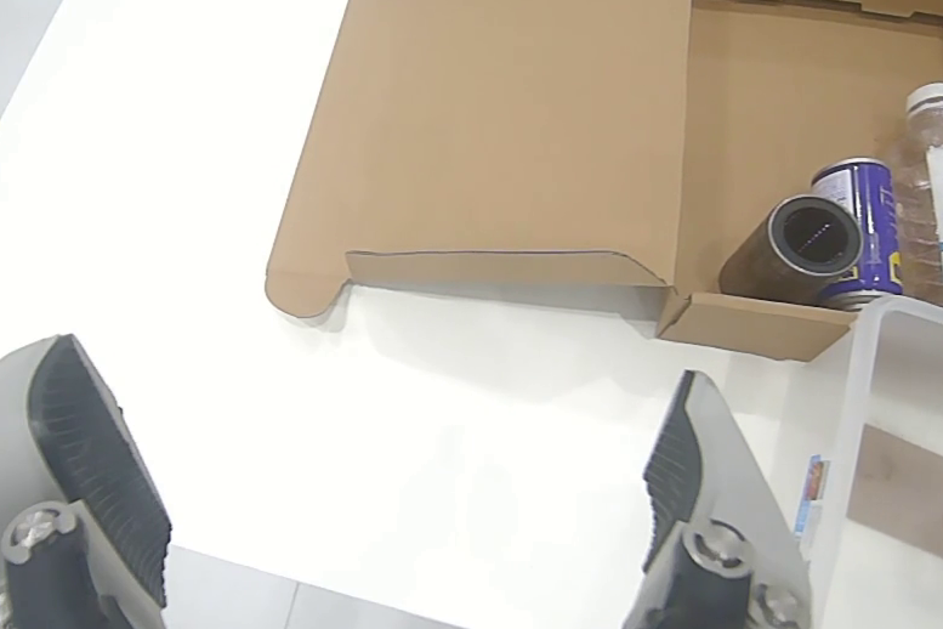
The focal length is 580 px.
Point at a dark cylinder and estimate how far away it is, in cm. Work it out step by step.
Pixel: (804, 244)
Edges: (759, 226), (822, 289)
Apparent size = √((822 - 759)² + (289 - 226)²) = 89 px
Actual size ≈ 4.7 cm
Distance = focal length × actual size / apparent size = 580 × 4.7 / 89 = 30.6 cm
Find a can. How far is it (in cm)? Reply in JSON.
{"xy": [858, 182], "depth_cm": 34.2}
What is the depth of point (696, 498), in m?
0.094
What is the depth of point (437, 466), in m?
0.371
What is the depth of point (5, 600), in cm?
8.1
